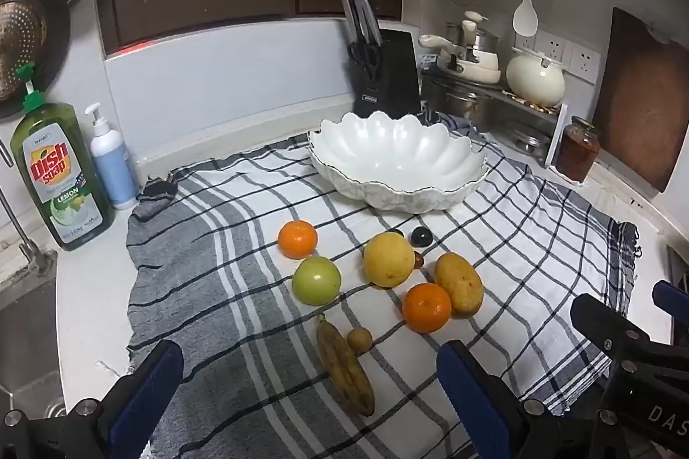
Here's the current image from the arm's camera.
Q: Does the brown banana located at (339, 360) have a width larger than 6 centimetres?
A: No
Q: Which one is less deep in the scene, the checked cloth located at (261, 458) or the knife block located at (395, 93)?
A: The checked cloth
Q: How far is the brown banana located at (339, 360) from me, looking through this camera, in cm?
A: 24.0 centimetres
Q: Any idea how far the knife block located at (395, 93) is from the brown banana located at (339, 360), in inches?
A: 23.2 inches
